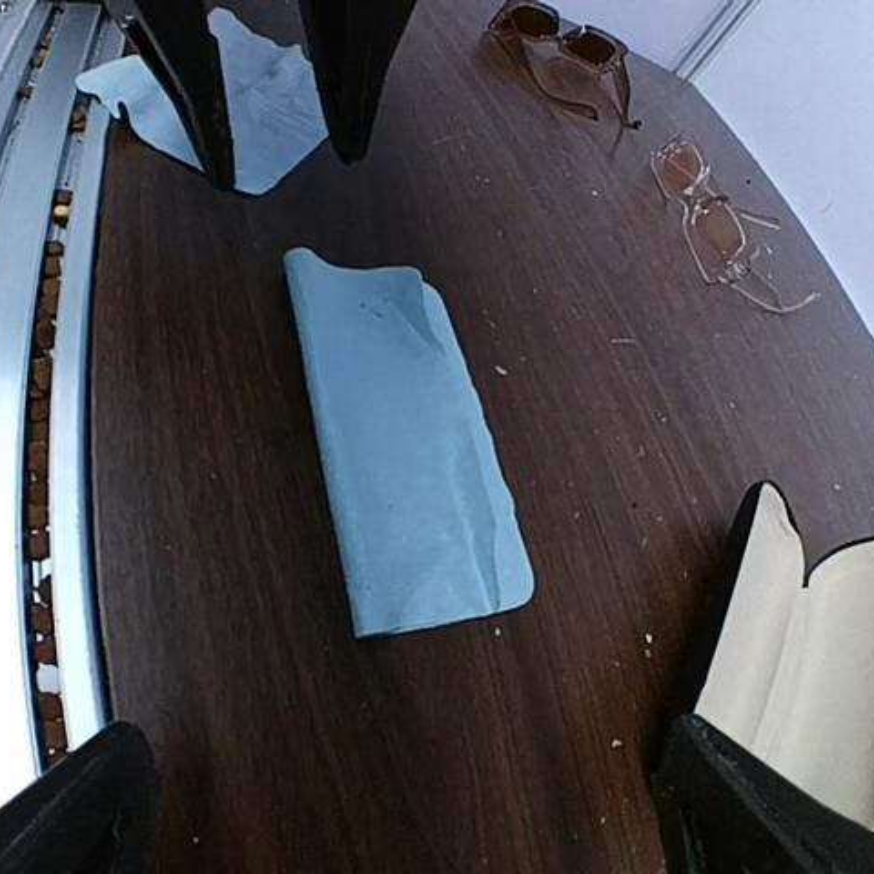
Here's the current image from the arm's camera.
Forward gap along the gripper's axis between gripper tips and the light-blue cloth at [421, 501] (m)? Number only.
0.108
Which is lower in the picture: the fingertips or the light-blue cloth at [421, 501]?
the fingertips
